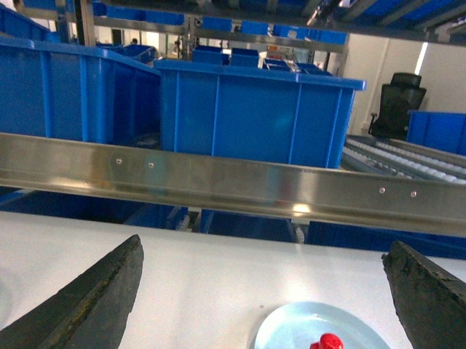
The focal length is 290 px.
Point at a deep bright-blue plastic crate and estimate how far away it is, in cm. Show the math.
Location: (228, 112)
Endpoints: (162, 104), (347, 124)
Size in pixels = √((347 − 162)² + (124 − 104)²) = 186 px
Actual size ≈ 31.2 cm
Depth = focal length × actual size / size in pixels = 290 × 31.2 / 186 = 48.6 cm
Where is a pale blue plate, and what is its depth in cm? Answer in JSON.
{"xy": [296, 325], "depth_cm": 41.0}
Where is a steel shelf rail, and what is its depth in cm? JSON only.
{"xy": [34, 163], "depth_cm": 51.1}
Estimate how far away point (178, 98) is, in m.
0.479
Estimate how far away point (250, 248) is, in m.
0.567
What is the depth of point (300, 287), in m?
0.486
